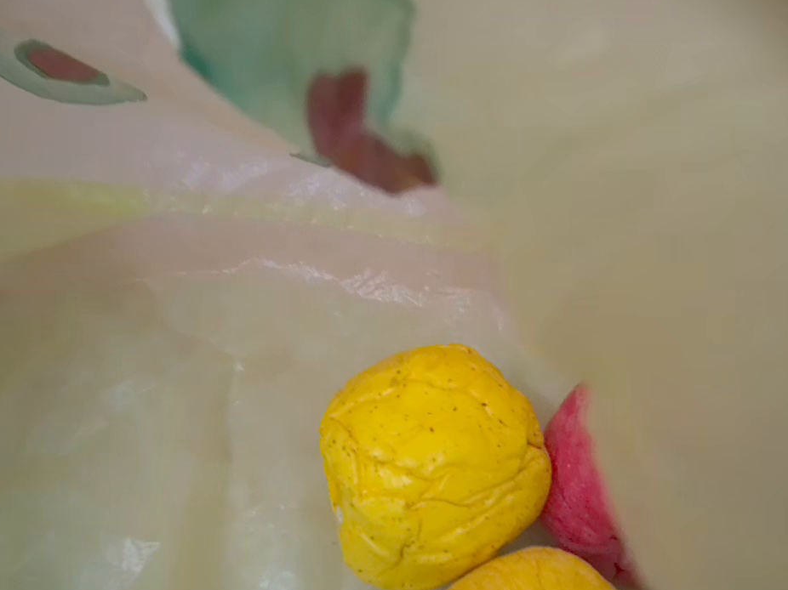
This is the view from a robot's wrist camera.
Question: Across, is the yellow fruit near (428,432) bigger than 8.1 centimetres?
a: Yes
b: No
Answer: b: No

